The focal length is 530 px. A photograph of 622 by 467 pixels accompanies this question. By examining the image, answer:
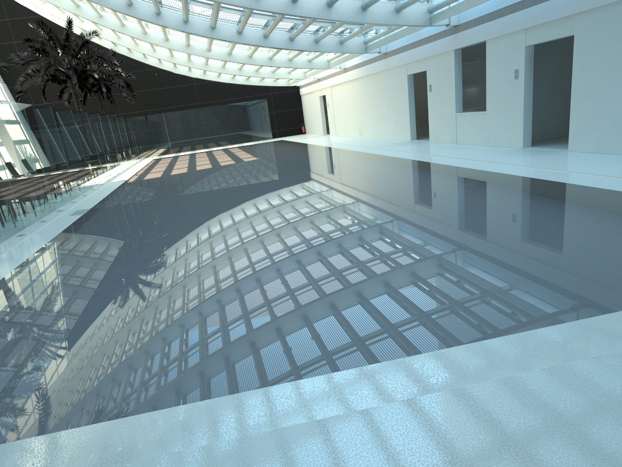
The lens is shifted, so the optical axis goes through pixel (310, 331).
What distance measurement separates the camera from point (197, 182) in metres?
16.6

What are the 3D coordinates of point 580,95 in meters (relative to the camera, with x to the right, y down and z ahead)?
(5.52, -4.86, 10.86)

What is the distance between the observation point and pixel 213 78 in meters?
35.9

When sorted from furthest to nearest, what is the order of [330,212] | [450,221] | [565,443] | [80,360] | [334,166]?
[334,166]
[330,212]
[450,221]
[80,360]
[565,443]

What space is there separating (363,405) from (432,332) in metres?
1.12

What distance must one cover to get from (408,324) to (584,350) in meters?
1.24

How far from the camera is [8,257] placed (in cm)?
882

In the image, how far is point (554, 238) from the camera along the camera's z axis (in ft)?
18.7

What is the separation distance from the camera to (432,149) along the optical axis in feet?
51.8

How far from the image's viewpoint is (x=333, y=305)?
4.68 m

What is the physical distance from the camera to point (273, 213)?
945cm

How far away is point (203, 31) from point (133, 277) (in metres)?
16.1

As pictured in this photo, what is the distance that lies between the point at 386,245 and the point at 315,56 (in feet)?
69.3

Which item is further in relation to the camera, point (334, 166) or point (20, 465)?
point (334, 166)

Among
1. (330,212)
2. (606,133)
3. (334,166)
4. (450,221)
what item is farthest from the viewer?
(334,166)

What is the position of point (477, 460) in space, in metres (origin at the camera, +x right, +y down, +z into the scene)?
(0.76, 0.58, 2.42)

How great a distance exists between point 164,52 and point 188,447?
105ft

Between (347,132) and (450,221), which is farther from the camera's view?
(347,132)

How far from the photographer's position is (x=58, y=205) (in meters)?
14.5

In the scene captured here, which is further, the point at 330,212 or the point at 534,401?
the point at 330,212

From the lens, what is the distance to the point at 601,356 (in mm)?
3145

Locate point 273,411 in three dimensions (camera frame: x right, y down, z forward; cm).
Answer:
(-22, 46, 311)

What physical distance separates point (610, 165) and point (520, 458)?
872cm
